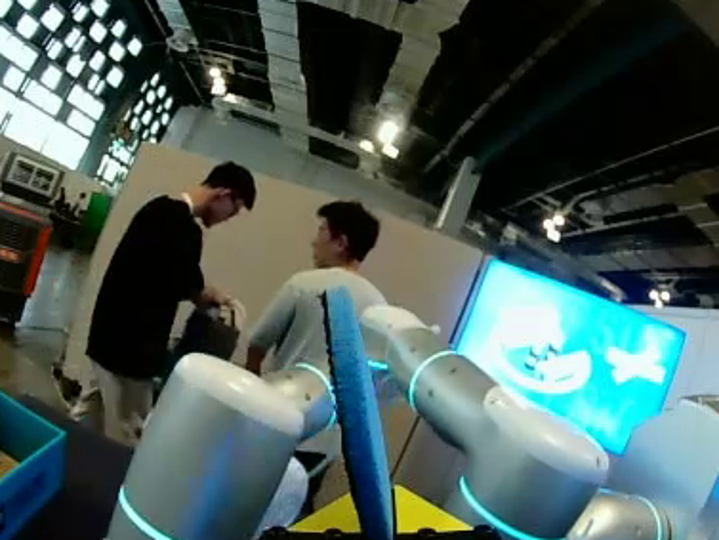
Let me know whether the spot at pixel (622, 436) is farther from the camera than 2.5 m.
no
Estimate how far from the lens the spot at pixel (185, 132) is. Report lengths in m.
7.58 m
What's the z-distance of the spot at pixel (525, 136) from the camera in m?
5.27 m
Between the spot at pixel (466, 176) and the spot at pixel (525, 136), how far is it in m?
1.33 m
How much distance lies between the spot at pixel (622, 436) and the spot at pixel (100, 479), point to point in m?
1.94 m
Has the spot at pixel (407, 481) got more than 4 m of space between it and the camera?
no
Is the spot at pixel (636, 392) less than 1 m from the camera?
no
